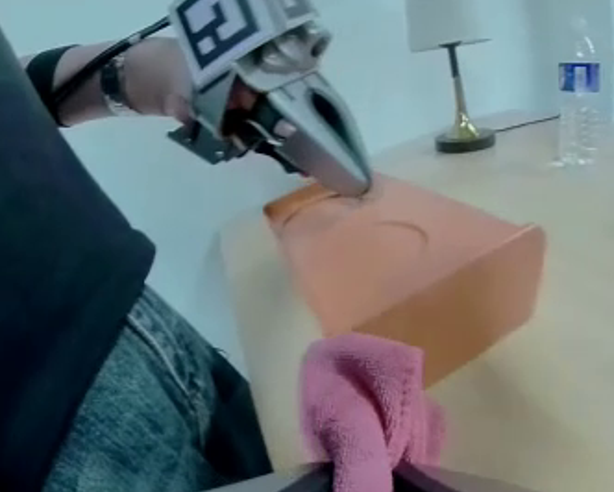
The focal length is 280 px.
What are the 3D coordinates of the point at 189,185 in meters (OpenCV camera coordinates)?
(-0.263, -0.140, 0.651)

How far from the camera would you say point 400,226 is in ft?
0.645

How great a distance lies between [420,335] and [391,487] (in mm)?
87

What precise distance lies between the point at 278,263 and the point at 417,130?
0.617 m

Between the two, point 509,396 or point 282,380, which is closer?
point 509,396

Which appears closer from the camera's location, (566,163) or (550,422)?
(550,422)

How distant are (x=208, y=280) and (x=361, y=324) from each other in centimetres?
64.9

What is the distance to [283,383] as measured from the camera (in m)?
0.204

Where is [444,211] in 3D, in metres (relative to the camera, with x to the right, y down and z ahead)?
(0.099, -0.029, 0.193)

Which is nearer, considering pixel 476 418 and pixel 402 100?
pixel 476 418

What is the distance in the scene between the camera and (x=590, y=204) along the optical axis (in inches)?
9.47

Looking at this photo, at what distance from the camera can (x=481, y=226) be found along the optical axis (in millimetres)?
158

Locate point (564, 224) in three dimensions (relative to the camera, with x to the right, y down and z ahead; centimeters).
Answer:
(27.1, -4.2, 22.8)

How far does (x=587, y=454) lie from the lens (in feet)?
0.227

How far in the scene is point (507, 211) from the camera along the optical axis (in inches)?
11.33

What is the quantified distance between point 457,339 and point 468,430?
0.056m

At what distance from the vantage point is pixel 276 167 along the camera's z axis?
69.2cm

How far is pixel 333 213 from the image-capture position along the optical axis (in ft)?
0.856

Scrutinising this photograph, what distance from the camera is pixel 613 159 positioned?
0.316 m

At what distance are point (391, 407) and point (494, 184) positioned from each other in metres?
0.399

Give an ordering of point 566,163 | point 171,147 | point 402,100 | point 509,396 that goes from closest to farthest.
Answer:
point 509,396
point 566,163
point 171,147
point 402,100

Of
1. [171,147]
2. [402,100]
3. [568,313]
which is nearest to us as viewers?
[568,313]

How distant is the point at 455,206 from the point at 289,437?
208 mm
